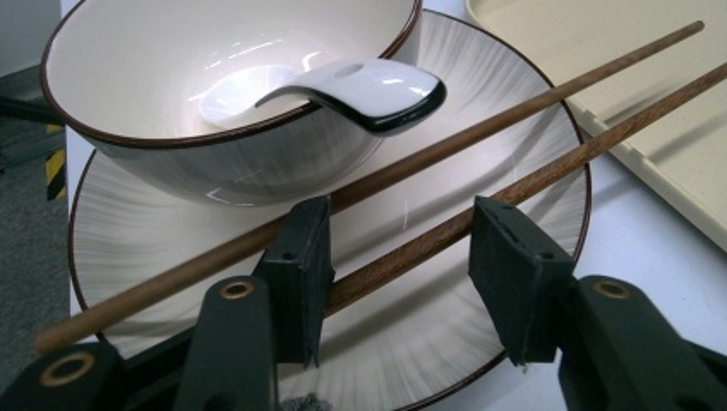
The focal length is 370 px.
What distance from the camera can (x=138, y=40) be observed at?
134mm

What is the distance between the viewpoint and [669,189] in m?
0.136

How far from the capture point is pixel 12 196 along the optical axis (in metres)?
0.948

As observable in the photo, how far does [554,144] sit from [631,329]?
0.096 meters

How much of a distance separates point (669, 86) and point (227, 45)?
20.2 centimetres

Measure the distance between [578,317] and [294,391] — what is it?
0.080m

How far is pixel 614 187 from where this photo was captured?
150 mm

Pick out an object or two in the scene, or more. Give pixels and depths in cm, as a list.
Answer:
- bowl [213, 146]: 8.6 cm
- white spoon [360, 84]: 7.0 cm
- plate [479, 341]: 10.4 cm

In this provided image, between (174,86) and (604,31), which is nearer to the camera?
(174,86)

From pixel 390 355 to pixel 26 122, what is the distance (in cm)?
141.4

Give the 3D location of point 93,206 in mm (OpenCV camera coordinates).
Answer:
(-98, 0, 134)

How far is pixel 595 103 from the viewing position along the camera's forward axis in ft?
0.563

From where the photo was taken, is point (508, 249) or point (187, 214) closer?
point (508, 249)

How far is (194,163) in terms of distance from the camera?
0.296ft

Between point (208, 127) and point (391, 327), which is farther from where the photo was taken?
point (208, 127)

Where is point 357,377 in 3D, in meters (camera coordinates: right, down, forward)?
(-0.002, 0.050, 0.107)

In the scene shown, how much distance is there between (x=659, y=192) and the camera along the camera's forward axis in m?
0.141

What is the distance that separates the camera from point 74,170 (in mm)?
185
